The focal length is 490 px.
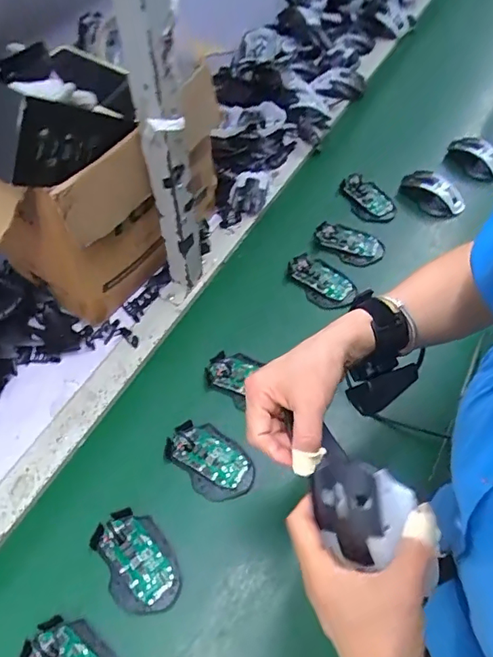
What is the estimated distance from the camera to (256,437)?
1.253 feet

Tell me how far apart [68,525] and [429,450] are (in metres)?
0.45

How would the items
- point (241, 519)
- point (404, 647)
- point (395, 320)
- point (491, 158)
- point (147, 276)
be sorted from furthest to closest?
point (491, 158) → point (147, 276) → point (241, 519) → point (395, 320) → point (404, 647)

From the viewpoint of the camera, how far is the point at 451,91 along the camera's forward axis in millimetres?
1170

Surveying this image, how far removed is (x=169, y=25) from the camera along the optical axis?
0.47 metres

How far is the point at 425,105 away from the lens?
3.698 ft

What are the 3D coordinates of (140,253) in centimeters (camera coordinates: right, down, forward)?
(-15.2, -10.8, 70.8)

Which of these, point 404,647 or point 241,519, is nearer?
point 404,647

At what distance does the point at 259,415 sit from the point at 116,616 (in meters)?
0.31

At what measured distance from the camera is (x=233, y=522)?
0.57 metres

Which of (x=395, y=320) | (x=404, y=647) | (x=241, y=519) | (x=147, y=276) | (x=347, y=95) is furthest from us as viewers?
(x=347, y=95)

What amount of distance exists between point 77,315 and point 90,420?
0.554 ft

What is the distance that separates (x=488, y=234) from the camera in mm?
379

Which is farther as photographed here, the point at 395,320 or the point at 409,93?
the point at 409,93

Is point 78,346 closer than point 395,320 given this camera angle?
No

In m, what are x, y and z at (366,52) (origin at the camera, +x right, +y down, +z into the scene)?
(0.278, -0.639, 1.140)

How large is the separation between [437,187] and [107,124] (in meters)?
0.57

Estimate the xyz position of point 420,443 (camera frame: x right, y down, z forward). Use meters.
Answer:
(0.222, 0.147, 0.627)

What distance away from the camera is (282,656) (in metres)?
0.50

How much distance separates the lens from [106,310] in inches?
29.46

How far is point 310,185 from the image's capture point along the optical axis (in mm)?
915

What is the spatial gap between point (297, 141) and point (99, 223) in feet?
1.69

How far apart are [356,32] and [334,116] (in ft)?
0.97
